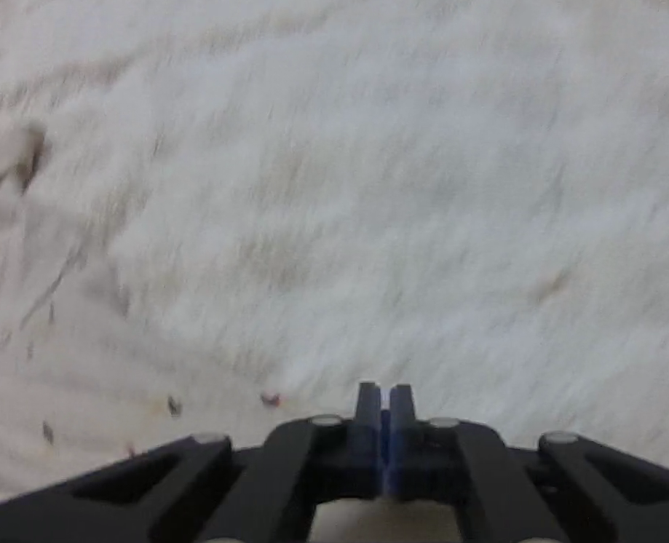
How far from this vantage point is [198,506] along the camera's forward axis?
0.241 ft

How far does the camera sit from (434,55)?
0.317 meters

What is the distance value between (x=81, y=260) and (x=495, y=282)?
232 mm

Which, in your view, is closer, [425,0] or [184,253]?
[184,253]

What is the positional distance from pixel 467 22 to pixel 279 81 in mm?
136

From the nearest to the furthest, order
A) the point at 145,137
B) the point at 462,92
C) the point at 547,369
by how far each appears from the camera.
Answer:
1. the point at 547,369
2. the point at 462,92
3. the point at 145,137

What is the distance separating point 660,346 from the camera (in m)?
0.169

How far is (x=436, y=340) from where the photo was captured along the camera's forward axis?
0.647ft

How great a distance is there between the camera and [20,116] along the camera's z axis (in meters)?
0.464

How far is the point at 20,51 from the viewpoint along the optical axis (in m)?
0.624

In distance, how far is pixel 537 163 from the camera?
0.780 ft

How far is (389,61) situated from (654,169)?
18.2cm

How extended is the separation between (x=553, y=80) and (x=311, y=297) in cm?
18.2

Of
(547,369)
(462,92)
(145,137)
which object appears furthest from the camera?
(145,137)

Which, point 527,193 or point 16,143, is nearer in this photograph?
point 527,193

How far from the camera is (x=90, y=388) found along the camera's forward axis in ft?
0.709

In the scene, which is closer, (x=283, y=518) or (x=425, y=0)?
(x=283, y=518)

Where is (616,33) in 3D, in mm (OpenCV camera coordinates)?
(173, -150, 279)

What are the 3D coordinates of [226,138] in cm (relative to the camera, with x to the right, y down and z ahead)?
(-6.8, -8.2, 32.5)

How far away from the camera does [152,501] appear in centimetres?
6.7

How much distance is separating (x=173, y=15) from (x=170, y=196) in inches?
12.75

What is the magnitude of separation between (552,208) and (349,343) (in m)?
0.105

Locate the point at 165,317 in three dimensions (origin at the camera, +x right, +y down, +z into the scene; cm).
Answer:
(-7.9, 2.1, 24.4)
